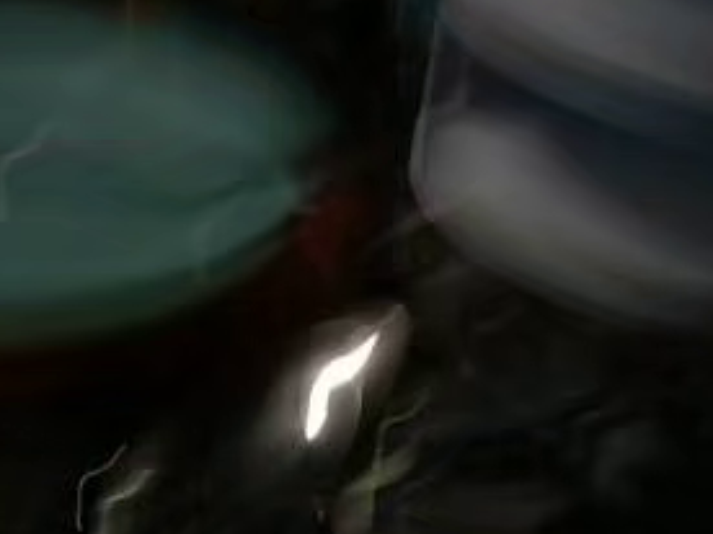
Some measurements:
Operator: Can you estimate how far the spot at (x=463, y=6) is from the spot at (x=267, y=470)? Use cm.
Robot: About 27.1 cm apart.
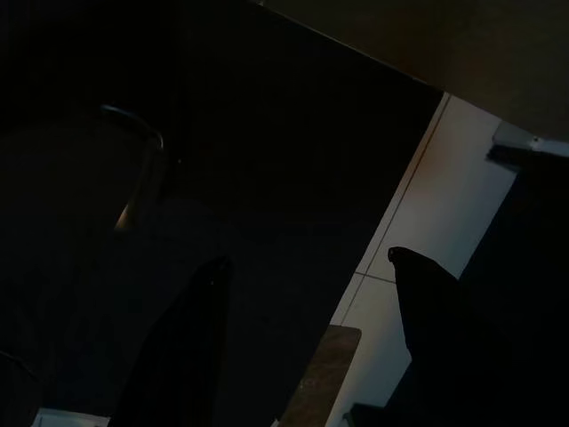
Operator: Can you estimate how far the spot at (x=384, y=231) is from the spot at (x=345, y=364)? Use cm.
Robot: About 35.3 cm apart.
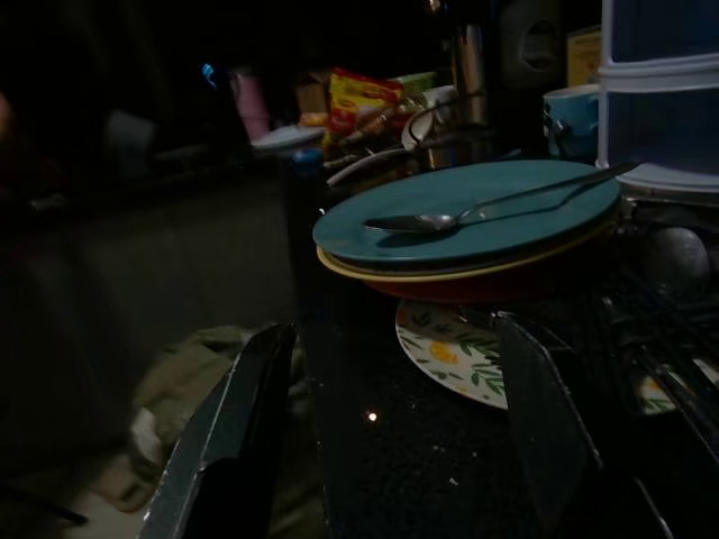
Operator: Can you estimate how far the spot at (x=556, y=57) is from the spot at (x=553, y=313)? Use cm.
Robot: About 54.6 cm apart.
